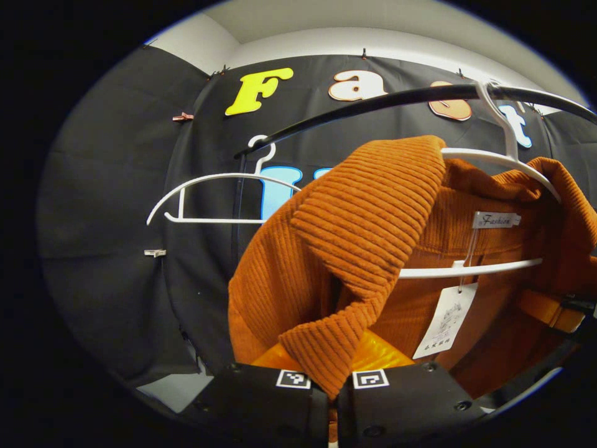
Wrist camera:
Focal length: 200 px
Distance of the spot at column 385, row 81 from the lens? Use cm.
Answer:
Roughly 57 cm from the viewpoint.
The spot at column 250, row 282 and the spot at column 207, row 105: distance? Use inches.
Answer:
approx 44 in
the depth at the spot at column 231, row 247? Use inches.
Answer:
It's 19 in away.
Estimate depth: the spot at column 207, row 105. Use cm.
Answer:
Estimated at 80 cm.
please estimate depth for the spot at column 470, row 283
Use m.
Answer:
Around 0.12 m.
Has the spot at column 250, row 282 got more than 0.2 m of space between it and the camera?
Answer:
no
